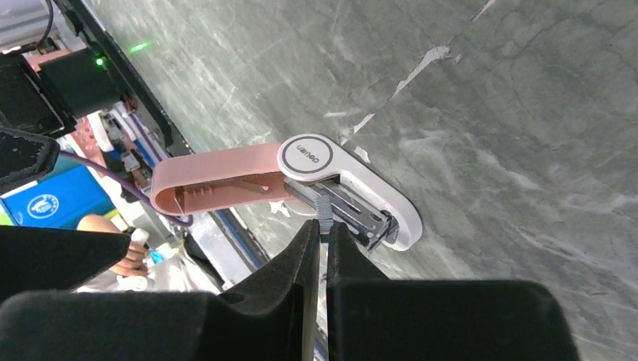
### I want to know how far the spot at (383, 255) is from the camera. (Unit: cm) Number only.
18.3

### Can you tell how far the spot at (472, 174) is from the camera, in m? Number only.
0.109

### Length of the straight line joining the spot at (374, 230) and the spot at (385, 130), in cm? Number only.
4.3

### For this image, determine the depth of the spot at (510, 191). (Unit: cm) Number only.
10.1

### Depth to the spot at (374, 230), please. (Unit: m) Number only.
0.150

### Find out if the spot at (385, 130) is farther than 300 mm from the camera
No

